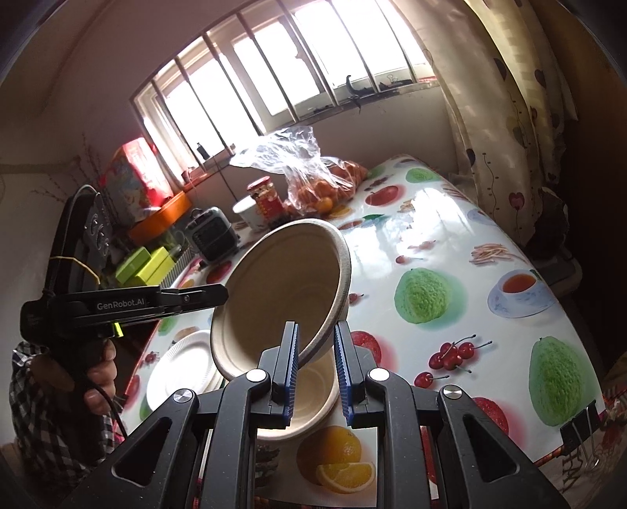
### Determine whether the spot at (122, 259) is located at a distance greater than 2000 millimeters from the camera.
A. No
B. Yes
A

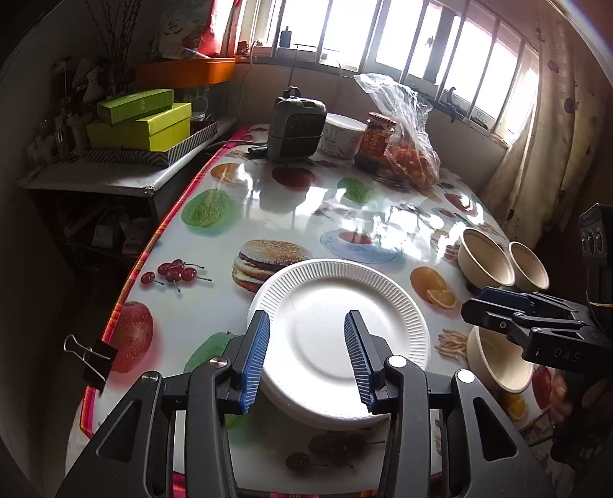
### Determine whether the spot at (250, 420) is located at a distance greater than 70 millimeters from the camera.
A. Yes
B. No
A

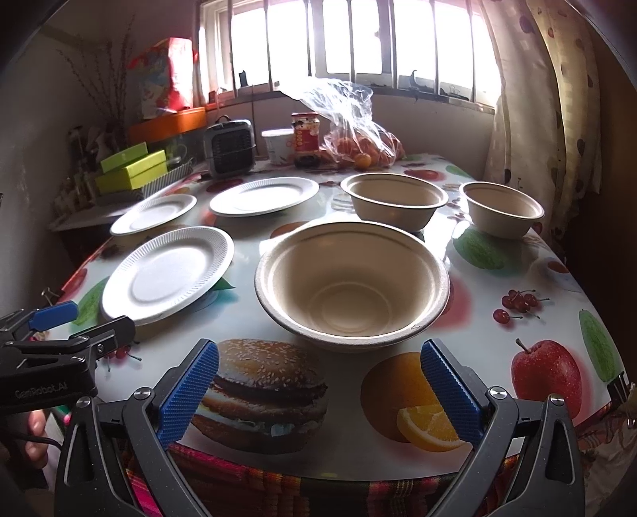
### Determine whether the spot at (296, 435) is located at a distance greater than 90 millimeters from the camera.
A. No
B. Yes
B

